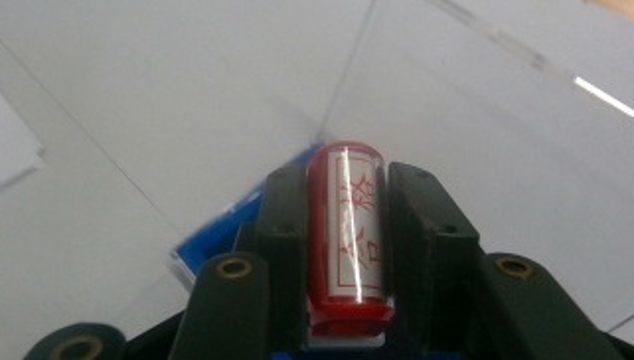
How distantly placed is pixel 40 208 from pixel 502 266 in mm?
207

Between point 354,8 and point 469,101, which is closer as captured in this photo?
point 469,101

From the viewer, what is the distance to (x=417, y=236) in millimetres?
81

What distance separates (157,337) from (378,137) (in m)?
0.177

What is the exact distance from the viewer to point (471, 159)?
0.224 meters

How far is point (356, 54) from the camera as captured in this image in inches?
10.24

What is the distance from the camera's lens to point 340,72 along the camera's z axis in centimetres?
25.2

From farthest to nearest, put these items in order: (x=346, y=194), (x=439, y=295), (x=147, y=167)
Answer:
(x=147, y=167) > (x=346, y=194) > (x=439, y=295)

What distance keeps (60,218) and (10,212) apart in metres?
0.025

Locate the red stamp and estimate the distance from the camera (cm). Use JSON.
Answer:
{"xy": [344, 226], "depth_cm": 9.6}

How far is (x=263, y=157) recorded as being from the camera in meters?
0.220

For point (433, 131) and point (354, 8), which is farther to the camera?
point (354, 8)

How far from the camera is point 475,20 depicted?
0.918 ft

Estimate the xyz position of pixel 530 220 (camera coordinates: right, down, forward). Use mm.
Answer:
(102, 19, 207)

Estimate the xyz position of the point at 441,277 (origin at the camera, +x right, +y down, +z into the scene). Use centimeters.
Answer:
(2.2, 1.7, 7.7)

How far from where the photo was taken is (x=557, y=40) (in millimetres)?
273

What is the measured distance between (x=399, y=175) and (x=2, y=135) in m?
0.220

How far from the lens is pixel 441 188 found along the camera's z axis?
0.307ft
